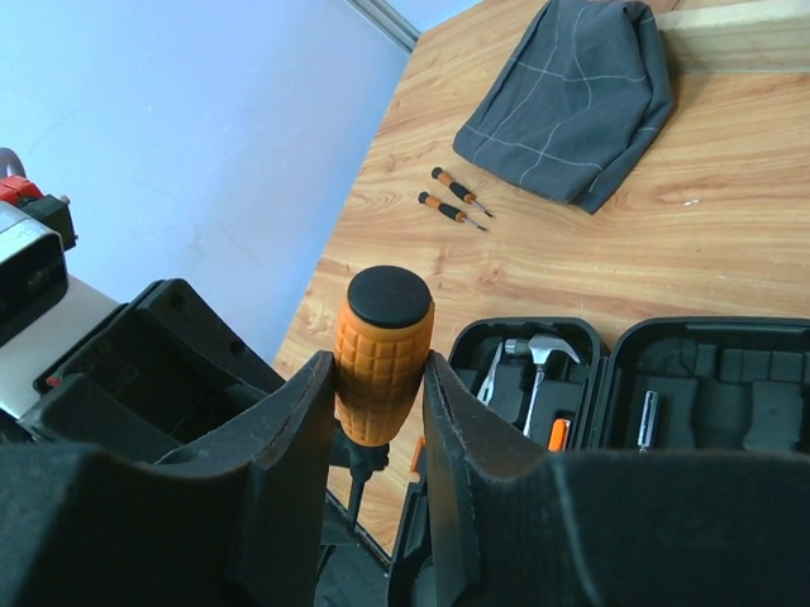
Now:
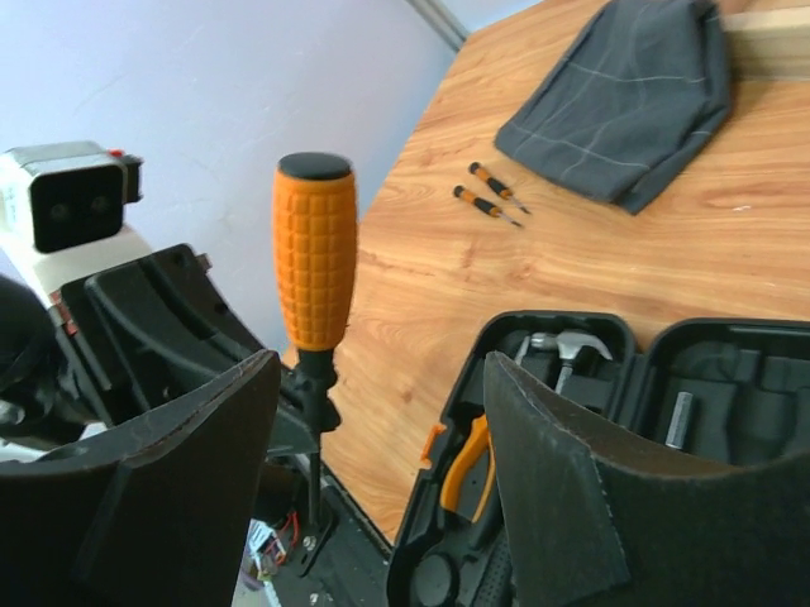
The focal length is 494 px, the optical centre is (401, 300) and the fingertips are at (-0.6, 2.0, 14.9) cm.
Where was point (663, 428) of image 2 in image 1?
[633, 426]
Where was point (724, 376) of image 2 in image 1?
[686, 371]
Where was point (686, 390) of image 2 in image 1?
[651, 388]
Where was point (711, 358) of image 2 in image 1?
[673, 354]
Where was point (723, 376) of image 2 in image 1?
[685, 371]
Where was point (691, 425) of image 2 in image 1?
[659, 422]
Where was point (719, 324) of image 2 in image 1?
[677, 323]
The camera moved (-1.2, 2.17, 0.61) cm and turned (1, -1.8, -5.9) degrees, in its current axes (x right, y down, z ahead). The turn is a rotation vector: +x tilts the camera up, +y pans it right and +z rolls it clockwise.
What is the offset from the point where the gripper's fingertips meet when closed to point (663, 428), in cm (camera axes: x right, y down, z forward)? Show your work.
Match in image 1: (633, 426)
Lens distortion: small
Corrected for the turn = (633, 426) rotated by (-1, 1.8, 5.9) degrees = (638, 462)
Disparity in y = 462 − 428 = 34 px
Pixels from centre = 462 − 300 = 162 px
Depth = (focal length × move down − pixels from centre × move ahead) ÷ disparity = (494 × 2.17 − 162 × 0.61) ÷ 34 = (1071.98 − 98.82) ÷ 34 = 973.16 ÷ 34 = 28.6 cm
Right of the camera ≈ 15.4 cm
Down from the camera ≈ 7.5 cm
Offset = (right, down, depth) − fingertips = (15.4, 7.5, 28.6) − (-0.6, 2.0, 14.9) = (16.0, 5.5, 13.7) cm
Is that point where the fingertips would close? no
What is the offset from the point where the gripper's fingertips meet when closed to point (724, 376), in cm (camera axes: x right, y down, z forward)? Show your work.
Match in image 1: (686, 371)
Lens distortion: small
Corrected for the turn = (686, 371) rotated by (-1, 1.8, 5.9) degrees = (698, 412)
Disparity in y = 412 − 376 = 36 px
Pixels from centre = 412 − 300 = 112 px
Depth = (focal length × move down − pixels from centre × move ahead) ÷ disparity = (494 × 2.17 − 112 × 0.61) ÷ 36 = (1071.98 − 68.32) ÷ 36 = 1003.66 ÷ 36 = 27.9 cm
Right of the camera ≈ 18.5 cm
Down from the camera ≈ 4.3 cm
Offset = (right, down, depth) − fingertips = (18.5, 4.3, 27.9) − (-0.6, 2.0, 14.9) = (19.1, 2.3, 13.0) cm
Is that point where the fingertips would close? no
